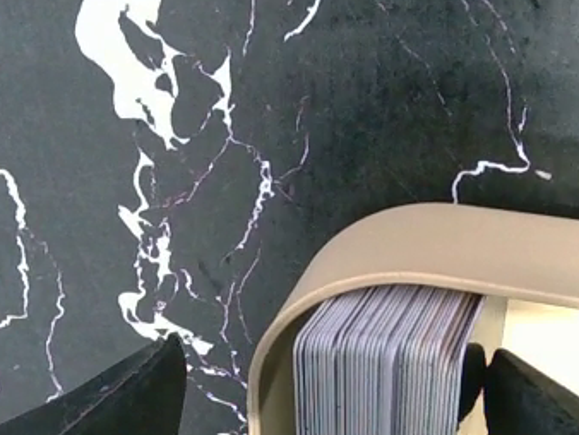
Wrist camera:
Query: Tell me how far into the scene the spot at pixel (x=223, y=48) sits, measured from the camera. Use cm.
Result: The depth is 16.1 cm.
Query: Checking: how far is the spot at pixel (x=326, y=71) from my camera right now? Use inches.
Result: That's 6.2 in.
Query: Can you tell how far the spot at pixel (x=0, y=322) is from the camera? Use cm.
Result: About 22.3 cm.
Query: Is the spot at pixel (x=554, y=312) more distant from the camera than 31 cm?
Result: no
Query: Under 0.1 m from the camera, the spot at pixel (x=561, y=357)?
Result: no
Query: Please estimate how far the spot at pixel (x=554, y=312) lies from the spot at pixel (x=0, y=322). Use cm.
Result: It's about 17.1 cm.
